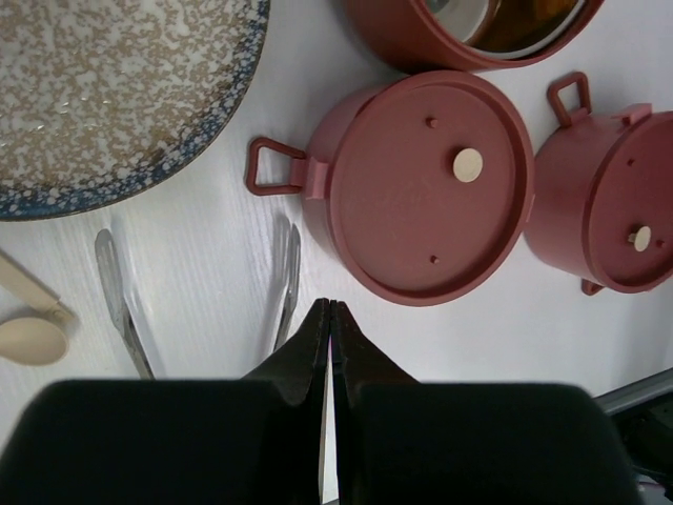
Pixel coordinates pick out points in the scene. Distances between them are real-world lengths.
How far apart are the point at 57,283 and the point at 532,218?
0.364 m

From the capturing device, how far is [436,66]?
23.6cm

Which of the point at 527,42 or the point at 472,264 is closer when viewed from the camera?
the point at 527,42

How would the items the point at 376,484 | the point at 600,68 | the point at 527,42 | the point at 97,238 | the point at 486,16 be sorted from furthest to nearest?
the point at 600,68, the point at 486,16, the point at 97,238, the point at 527,42, the point at 376,484

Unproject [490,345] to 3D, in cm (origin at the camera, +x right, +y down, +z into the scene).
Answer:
(14.9, 8.7, 39.9)

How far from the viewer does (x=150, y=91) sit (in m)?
0.238

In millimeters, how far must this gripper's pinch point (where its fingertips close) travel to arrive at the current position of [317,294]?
172

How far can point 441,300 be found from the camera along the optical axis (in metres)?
0.275

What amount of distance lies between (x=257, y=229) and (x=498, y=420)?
0.886ft

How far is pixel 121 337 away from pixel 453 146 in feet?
0.834

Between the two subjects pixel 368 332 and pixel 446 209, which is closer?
pixel 446 209

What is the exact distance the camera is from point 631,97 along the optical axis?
1.213ft

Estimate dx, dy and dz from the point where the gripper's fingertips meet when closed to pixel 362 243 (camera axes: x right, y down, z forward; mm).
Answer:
(17, -27, 102)

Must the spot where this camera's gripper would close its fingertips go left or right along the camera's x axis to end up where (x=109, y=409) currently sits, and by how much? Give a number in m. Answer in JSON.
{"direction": "left", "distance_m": 0.016}

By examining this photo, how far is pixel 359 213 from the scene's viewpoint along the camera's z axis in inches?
9.65

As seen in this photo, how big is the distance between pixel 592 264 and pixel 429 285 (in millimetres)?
142

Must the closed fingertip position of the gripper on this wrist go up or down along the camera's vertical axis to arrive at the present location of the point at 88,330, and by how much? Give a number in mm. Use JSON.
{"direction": "down", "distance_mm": 30}

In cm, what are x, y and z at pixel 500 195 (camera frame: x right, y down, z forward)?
(10.9, -4.1, 27.5)

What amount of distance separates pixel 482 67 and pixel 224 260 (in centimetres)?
20.1

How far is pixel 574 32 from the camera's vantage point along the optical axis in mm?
225

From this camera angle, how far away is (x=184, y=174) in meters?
0.264

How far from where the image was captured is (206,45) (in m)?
0.240

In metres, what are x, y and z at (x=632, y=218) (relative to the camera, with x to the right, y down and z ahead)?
(0.237, -0.031, 0.327)

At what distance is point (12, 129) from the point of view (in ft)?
0.727

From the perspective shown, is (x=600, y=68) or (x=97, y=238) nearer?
(x=97, y=238)

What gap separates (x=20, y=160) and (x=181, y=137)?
87 mm

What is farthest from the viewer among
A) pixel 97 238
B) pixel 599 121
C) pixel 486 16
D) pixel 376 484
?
pixel 599 121
